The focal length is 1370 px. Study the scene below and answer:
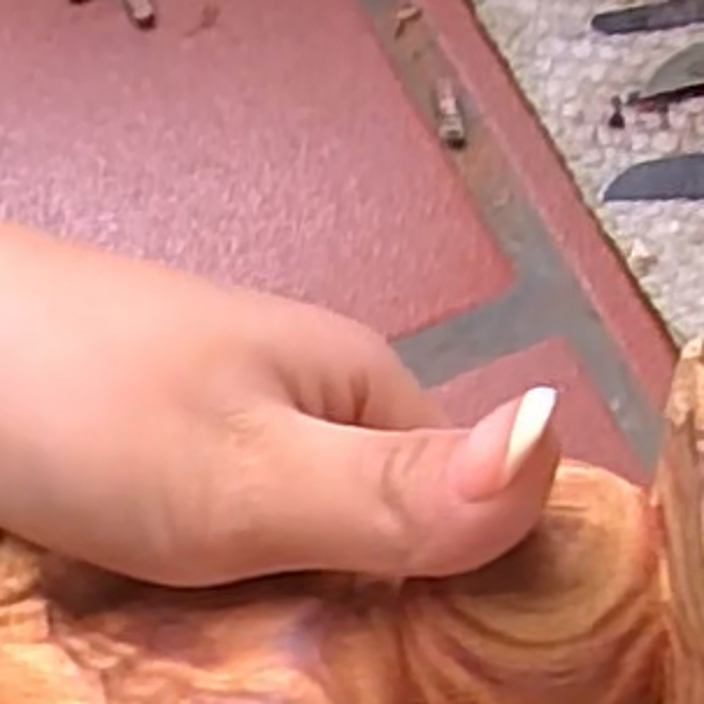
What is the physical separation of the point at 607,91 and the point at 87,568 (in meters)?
0.338

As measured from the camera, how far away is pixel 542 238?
464mm

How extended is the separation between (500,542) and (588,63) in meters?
0.348

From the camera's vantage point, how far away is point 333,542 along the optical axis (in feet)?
0.600

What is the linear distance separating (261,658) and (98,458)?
0.037 meters

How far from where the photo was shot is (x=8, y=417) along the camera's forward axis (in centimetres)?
18.6

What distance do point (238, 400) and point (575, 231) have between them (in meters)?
0.292

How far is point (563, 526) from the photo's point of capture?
0.180 metres

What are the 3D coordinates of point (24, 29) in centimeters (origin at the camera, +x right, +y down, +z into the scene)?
(-11.2, -10.9, 47.6)

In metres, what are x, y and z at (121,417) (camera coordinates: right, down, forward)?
(-0.032, 0.009, 0.187)

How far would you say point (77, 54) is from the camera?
1.565 ft

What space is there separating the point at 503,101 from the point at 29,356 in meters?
0.321

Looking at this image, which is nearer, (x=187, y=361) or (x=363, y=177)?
(x=187, y=361)

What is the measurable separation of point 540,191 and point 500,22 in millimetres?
69

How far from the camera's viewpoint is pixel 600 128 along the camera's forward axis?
48.1cm

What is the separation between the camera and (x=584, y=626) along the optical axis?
176 mm

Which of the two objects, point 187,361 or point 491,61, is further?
point 491,61

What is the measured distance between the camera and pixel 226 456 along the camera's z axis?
0.616ft

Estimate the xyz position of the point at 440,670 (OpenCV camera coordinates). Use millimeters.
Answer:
(12, 44, 184)

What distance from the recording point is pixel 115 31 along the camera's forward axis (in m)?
0.482
